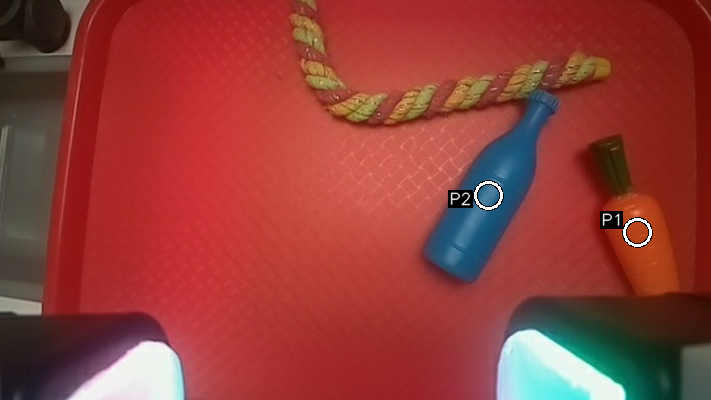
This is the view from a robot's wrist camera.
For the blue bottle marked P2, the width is 3.2 centimetres.
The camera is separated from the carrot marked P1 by 21.1 centimetres.
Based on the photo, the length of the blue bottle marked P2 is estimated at 10.9 centimetres.
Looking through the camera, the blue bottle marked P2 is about 22.0 centimetres away.
